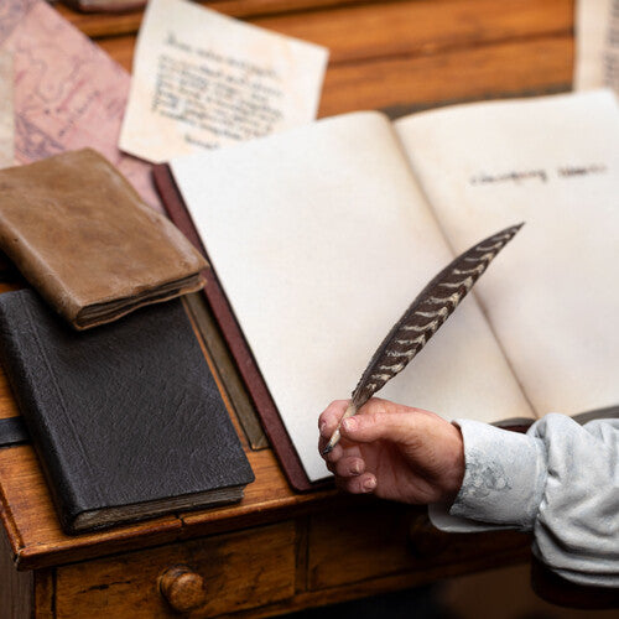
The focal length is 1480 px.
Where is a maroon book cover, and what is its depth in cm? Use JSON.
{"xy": [234, 337], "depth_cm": 20.7}
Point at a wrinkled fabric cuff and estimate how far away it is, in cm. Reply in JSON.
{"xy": [500, 476], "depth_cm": 19.1}
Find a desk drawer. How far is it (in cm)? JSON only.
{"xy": [395, 546], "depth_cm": 21.2}
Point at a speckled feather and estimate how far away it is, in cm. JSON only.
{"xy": [425, 318], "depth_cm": 18.9}
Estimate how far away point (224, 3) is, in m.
0.248
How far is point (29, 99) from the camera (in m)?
0.228
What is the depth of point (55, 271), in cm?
19.3
